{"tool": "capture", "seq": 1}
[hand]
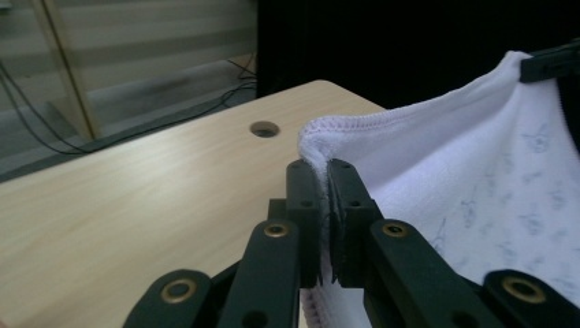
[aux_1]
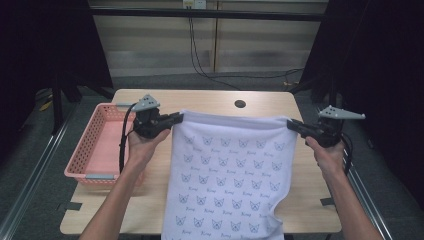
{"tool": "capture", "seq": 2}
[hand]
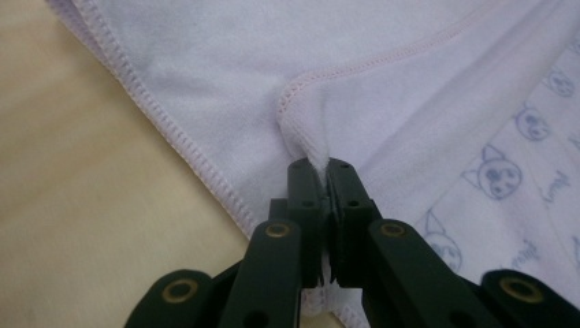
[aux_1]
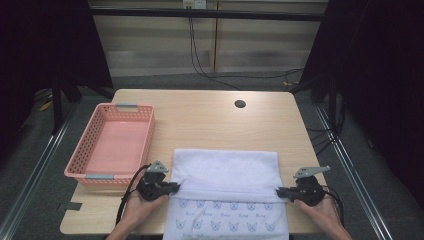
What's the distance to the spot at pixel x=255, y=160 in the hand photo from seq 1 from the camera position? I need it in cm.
I'd say 42.5 cm.

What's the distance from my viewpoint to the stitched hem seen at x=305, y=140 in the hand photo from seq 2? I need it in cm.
Roughly 11.4 cm from the viewpoint.

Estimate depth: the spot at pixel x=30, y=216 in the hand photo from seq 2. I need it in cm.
9.4 cm or so.

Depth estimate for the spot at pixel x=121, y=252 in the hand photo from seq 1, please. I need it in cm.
29.2 cm from the camera.

